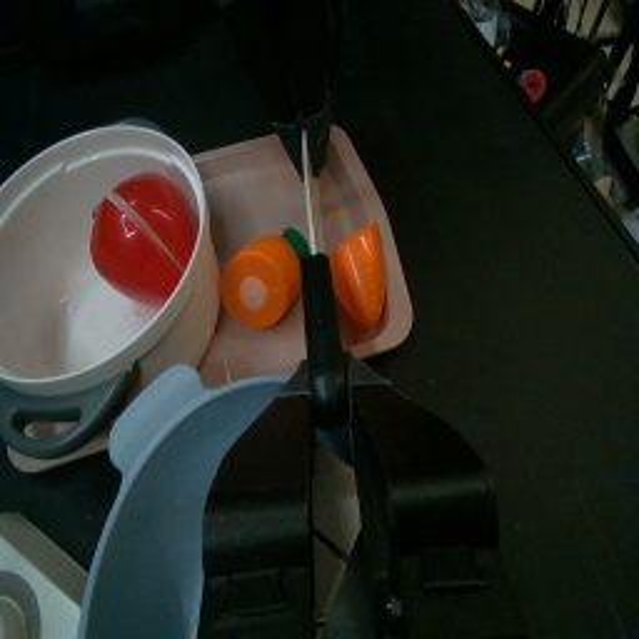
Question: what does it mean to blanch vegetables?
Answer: boil briefly, then chill in ice water

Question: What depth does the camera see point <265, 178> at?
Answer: 9.5 inches

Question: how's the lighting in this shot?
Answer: It's fairly dim, with dark surroundings and a slightly soft image.

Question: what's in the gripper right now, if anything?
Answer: a knife with a black handle

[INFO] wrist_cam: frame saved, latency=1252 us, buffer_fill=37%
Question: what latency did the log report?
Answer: 1252 us

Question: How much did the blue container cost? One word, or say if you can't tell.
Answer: Unknown

